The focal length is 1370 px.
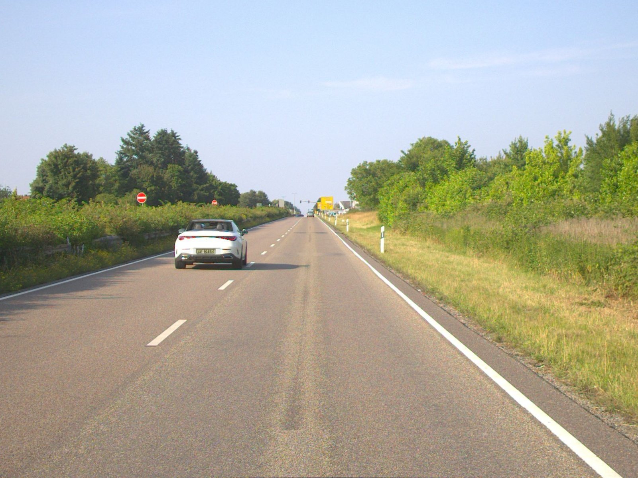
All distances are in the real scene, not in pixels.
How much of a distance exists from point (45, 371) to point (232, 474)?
18.0ft

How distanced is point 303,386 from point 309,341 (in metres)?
4.42

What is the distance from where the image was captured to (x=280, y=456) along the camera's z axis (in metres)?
8.67

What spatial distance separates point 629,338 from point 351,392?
6.08 metres

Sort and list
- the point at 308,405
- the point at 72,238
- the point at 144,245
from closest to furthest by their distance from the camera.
the point at 308,405
the point at 72,238
the point at 144,245

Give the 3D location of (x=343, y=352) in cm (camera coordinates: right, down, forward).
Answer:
(27, 126, 1523)

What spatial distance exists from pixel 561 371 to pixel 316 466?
603 cm

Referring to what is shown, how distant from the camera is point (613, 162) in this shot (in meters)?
68.8

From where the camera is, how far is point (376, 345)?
1616 centimetres

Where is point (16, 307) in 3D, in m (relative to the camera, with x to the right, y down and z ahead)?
(-4.88, 1.10, 22.06)

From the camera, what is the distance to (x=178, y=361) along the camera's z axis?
14289mm

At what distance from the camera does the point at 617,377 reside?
12.5 m

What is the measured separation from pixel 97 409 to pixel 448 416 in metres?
2.73

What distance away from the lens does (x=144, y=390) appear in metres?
11.8

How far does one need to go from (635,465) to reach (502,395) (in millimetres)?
3468

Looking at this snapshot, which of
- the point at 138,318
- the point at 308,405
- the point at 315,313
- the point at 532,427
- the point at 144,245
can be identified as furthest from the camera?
the point at 144,245

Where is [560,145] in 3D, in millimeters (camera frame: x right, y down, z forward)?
(14107, -5428, 79592)

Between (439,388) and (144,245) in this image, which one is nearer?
(439,388)

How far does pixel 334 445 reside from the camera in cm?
913

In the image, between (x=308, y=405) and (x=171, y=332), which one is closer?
(x=308, y=405)

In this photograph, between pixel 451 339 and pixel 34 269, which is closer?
pixel 451 339

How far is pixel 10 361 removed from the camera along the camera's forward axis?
554 inches

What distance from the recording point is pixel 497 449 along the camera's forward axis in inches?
356
